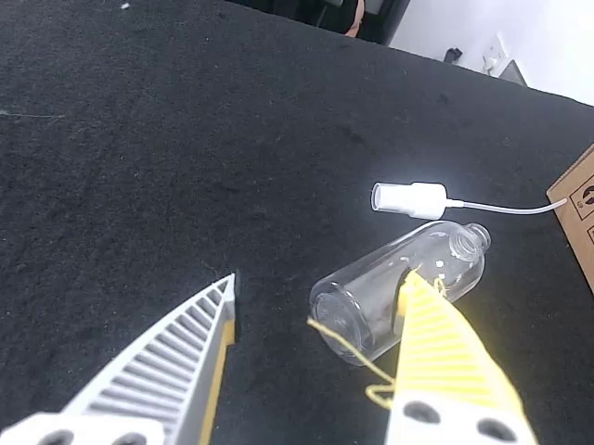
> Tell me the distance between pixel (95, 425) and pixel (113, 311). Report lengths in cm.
Estimated: 12.3 centimeters.
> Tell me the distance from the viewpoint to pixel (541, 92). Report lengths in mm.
Looks like 415 millimeters.
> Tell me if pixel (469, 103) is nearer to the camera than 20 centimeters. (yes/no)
No
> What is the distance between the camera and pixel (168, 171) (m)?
Roughly 0.244 meters from the viewpoint.
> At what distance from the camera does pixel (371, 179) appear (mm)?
280 millimeters.
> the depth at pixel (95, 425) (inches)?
Depth: 2.9 inches.
